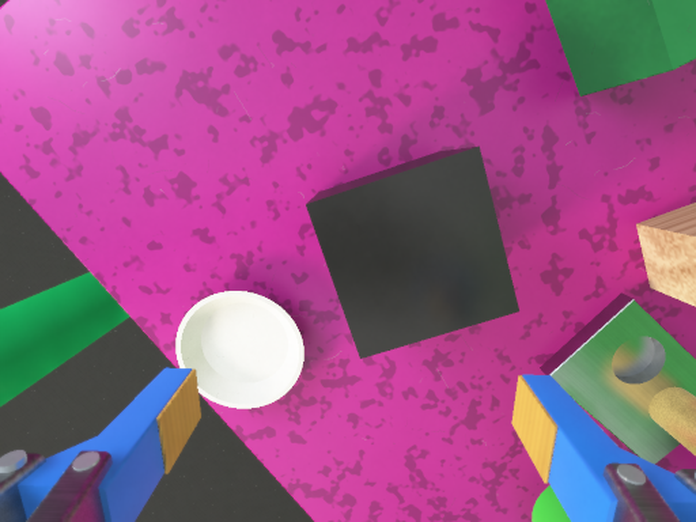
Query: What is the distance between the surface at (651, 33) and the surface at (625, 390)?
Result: 18 cm
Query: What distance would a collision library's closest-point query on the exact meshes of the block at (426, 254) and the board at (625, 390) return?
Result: 7 cm
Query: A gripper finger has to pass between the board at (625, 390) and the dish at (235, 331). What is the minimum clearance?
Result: 13 cm
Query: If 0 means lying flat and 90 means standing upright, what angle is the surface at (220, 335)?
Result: 0 degrees
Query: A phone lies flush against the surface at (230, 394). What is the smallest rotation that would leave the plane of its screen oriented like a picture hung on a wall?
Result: 36 degrees
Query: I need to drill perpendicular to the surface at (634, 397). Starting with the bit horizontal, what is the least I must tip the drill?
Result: 90 degrees
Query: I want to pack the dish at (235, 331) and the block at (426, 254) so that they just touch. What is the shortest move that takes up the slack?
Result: 3 cm
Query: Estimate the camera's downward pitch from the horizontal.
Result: 76 degrees
